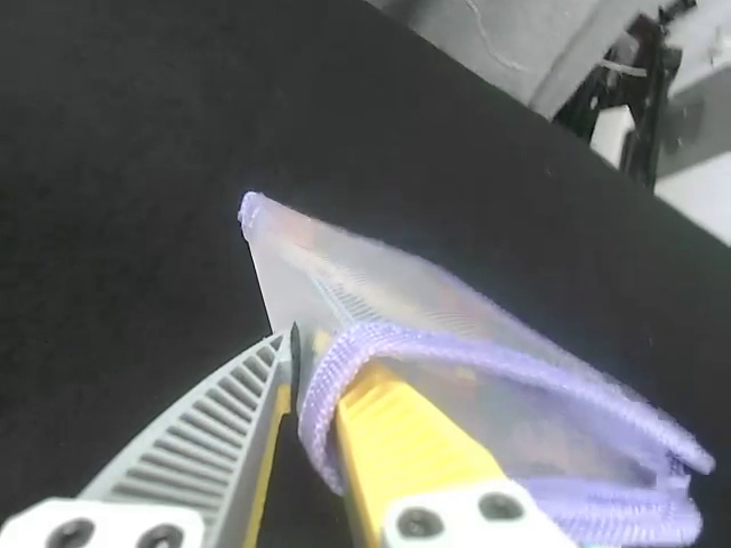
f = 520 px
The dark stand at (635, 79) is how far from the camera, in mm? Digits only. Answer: 1364
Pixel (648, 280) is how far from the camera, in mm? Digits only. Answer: 385
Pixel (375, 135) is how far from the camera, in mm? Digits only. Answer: 342
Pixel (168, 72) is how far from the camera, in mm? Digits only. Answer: 307
